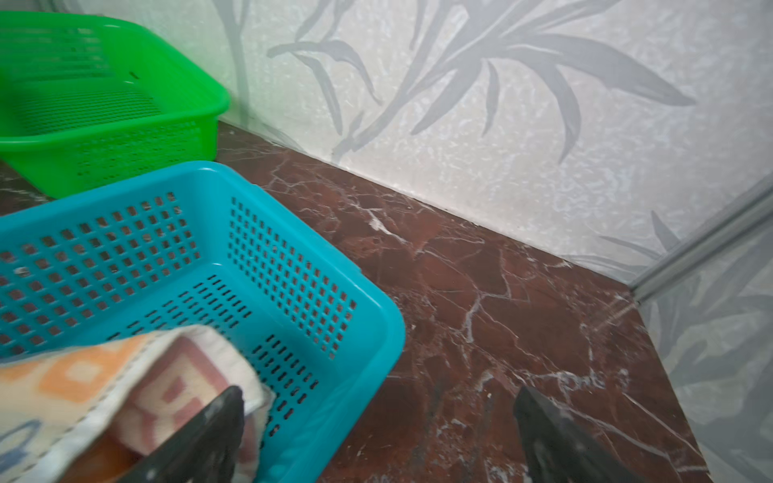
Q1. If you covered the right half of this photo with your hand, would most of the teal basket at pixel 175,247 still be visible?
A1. Yes

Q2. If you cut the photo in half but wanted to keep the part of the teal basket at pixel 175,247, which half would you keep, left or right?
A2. Left

